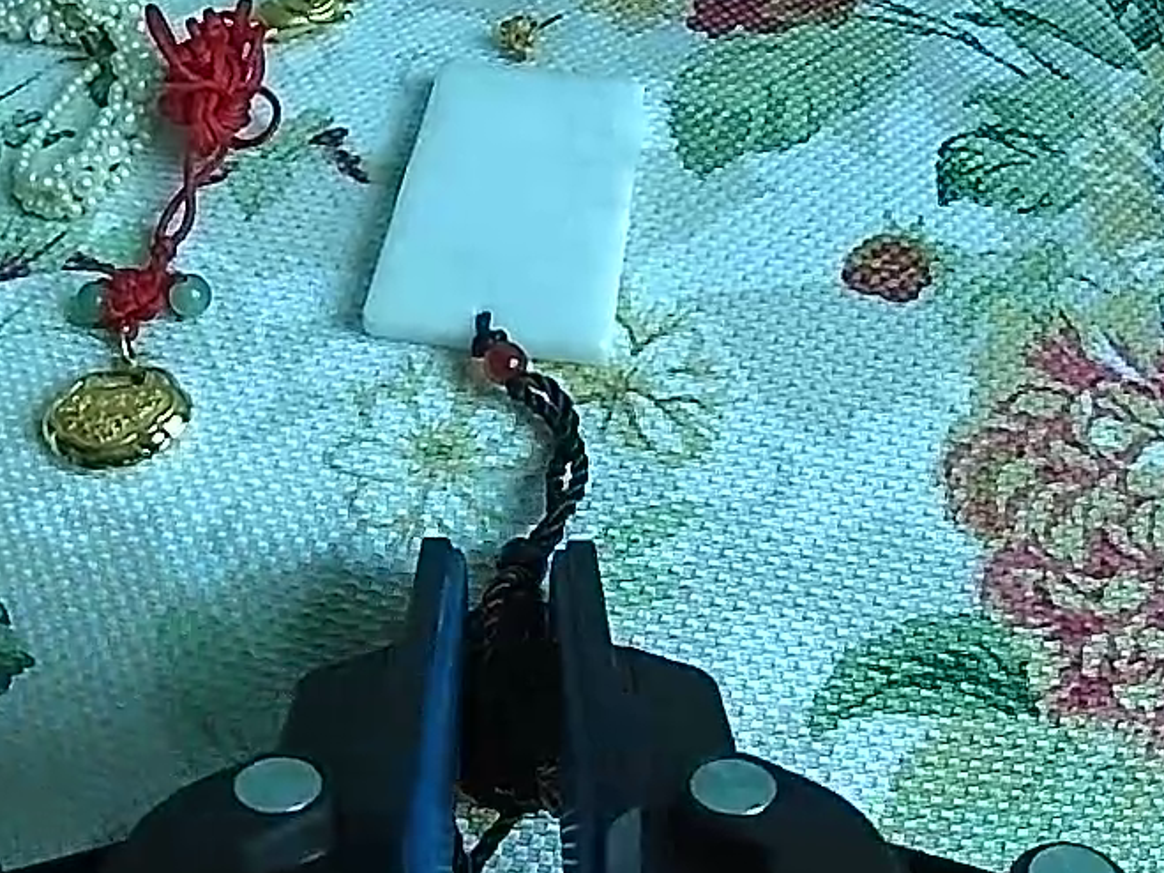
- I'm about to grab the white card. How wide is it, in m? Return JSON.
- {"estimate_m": 0.035}
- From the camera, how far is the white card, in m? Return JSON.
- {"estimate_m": 0.171}
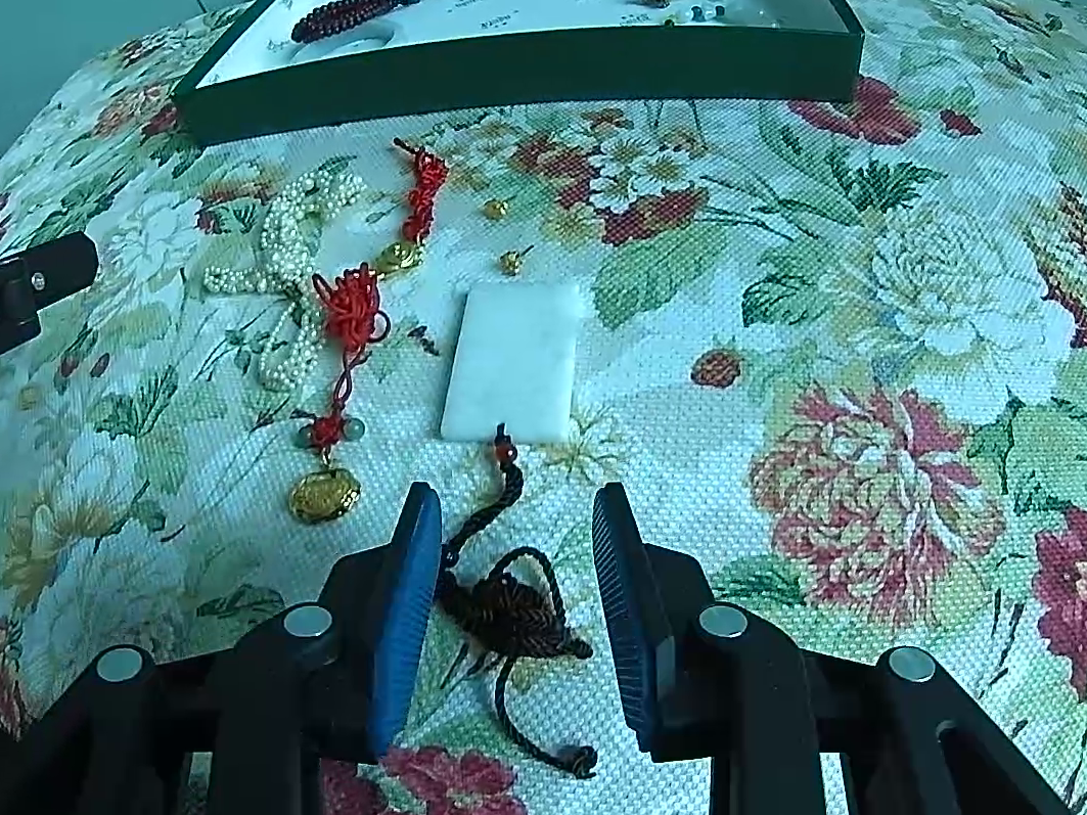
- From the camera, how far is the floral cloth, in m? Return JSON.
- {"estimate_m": 0.158}
